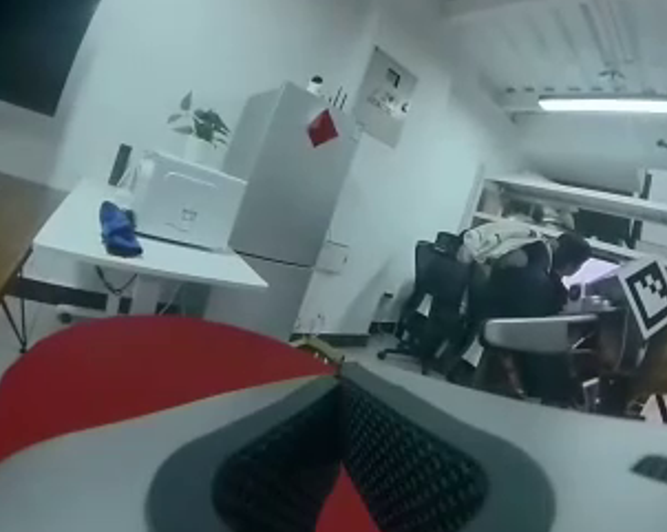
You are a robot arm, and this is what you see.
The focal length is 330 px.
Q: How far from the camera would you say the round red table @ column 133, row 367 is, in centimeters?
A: Roughly 44.2 cm
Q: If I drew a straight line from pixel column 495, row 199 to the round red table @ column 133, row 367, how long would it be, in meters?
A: Roughly 3.414 m
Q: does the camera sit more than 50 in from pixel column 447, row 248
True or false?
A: True
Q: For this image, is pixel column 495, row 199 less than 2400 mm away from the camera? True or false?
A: False
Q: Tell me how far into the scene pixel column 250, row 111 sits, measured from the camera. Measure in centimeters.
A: Roughly 161.7 cm
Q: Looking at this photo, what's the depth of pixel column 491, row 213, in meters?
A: Roughly 3.169 m
